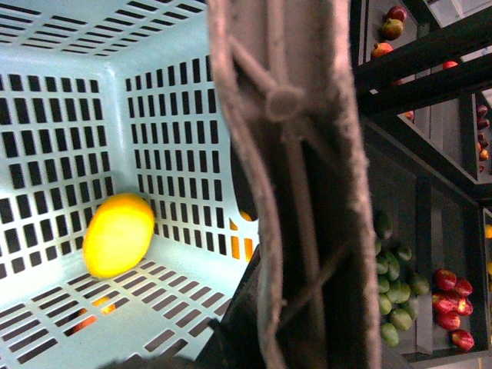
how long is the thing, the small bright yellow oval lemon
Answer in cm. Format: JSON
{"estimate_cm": 8.5}

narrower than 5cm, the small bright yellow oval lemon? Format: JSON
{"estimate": false}

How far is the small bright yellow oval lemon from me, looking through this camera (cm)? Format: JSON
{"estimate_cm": 28.8}

